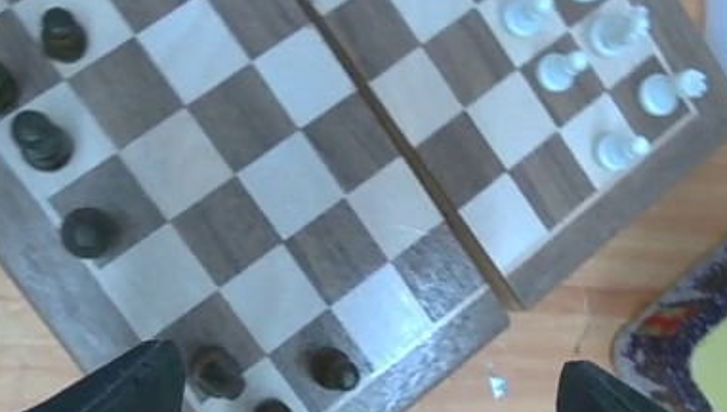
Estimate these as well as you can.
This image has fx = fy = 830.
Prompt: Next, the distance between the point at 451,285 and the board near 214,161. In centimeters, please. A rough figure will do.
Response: My estimate is 10 centimeters.

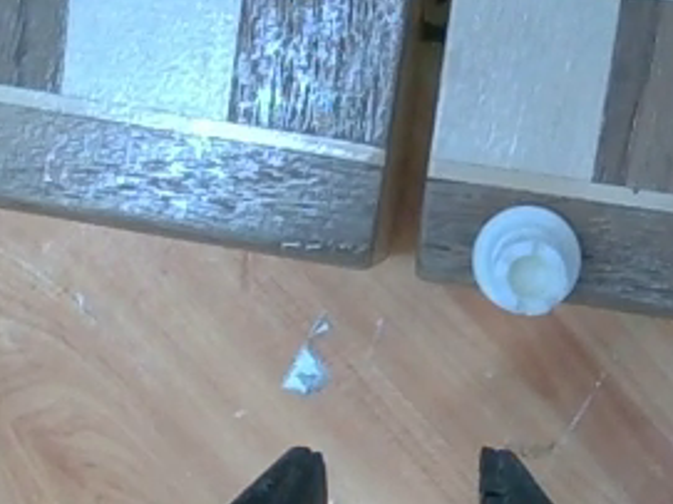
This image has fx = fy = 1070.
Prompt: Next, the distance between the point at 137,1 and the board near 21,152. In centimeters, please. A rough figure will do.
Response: My estimate is 3 centimeters.

